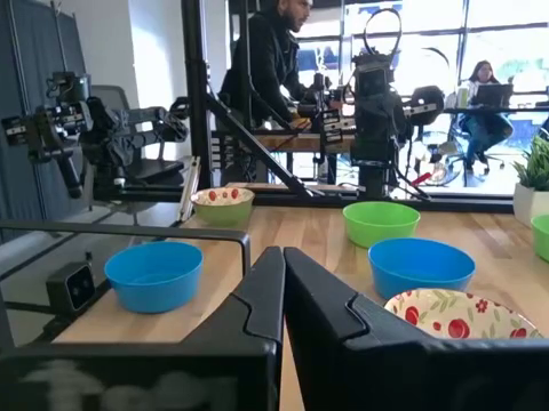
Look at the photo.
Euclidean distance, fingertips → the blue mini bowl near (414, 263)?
0.433 m
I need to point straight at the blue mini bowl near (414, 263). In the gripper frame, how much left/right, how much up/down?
right: 0.199 m; down: 0.189 m
